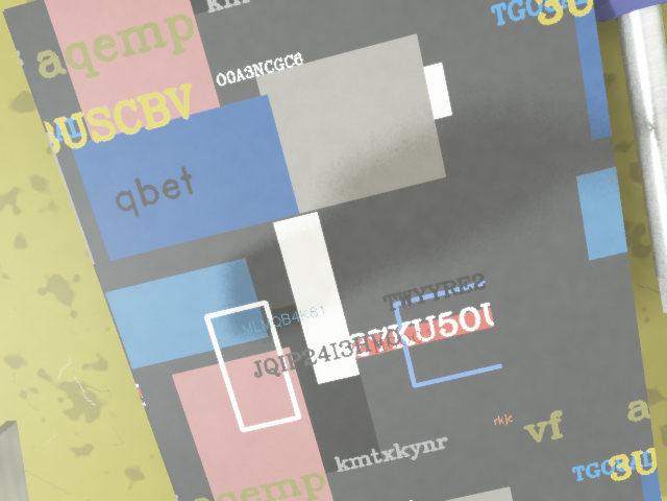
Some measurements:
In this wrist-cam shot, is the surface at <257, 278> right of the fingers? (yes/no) no
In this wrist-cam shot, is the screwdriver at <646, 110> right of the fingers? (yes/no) yes
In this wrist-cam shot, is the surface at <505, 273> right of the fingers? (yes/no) yes
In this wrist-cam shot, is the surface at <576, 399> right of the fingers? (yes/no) yes
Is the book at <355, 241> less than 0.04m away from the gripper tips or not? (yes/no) no
